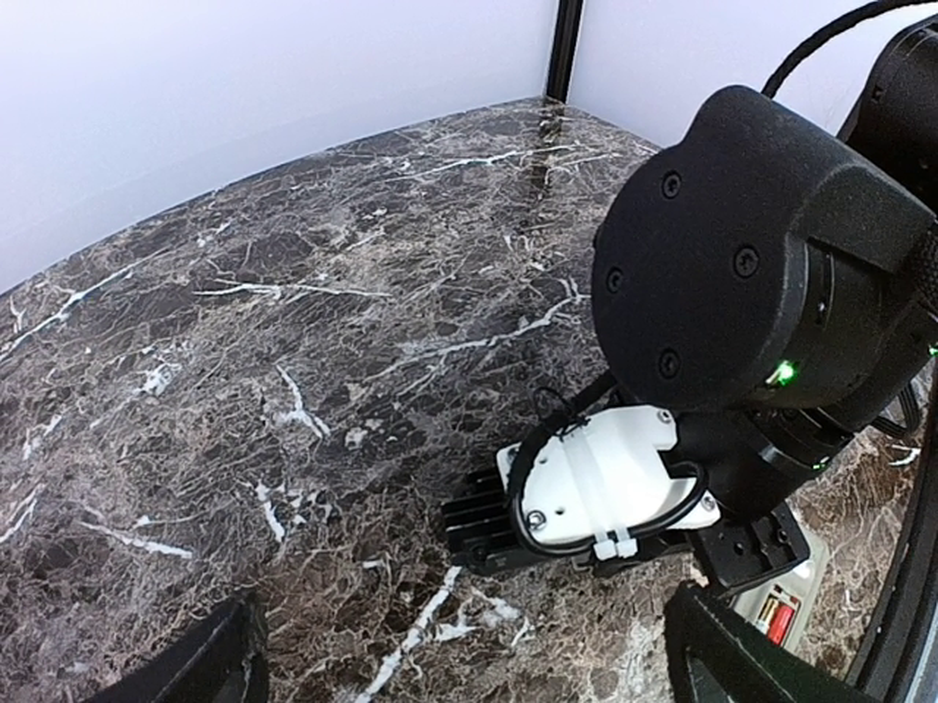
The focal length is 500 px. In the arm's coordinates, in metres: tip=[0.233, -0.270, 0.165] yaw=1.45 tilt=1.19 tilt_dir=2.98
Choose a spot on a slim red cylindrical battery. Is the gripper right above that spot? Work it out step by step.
Slim red cylindrical battery: at (780, 626)
Going straight down, the gripper lands at: (438, 691)
Error right in the picture ≈ 0.183 m
Error up in the picture ≈ 0.011 m
Picture right, in the arm's axes = (cos(yaw), sin(yaw)) = (cos(1.45), sin(1.45)) = (0.121, 0.993)
Picture up, in the arm's axes = (-sin(yaw), cos(yaw)) = (-0.993, 0.121)
Move = error right × picture right + error up × picture up = 0.183 × (0.121, 0.993) + 0.011 × (-0.993, 0.121) = (0.011, 0.183) m
Goal = tip + move = (0.233, -0.270) + (0.011, 0.183) = (0.244, -0.087) m
Length of the move = √(0.011² + 0.183²) = 0.183 m
Lined up (within 0.02 m)? 0.183 ≥ 0.02, so no
